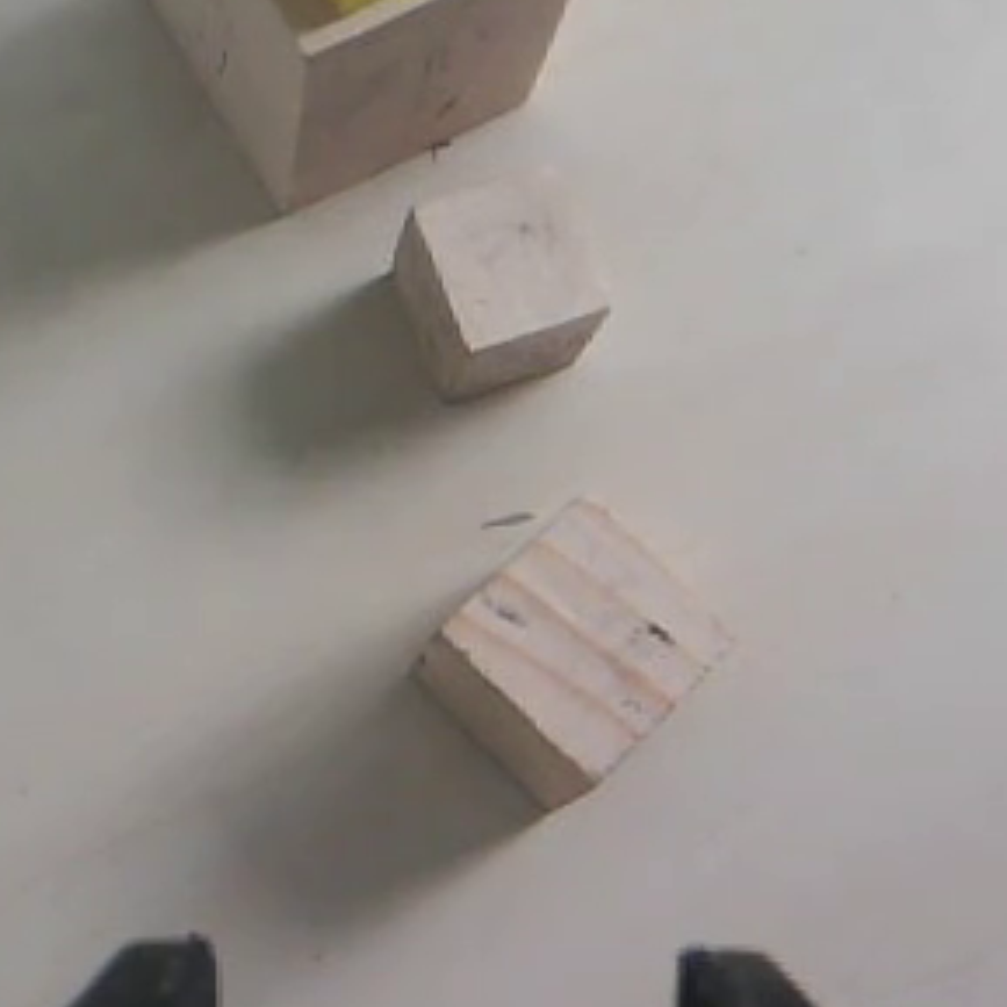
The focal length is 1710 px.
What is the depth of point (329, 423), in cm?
43.7
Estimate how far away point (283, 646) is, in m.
0.42
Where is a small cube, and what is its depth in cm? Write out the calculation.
Location: (496, 273)
Endpoints: (465, 192), (534, 379)
Size in the image = √((534 - 465)² + (379 - 192)²) = 199 px
True size ≈ 5.0 cm
Depth = focal length × true size / size in the image = 1710 × 5.0 / 199 = 43.0 cm
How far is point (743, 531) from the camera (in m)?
0.45
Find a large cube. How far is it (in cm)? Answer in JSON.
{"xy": [332, 99], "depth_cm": 40.0}
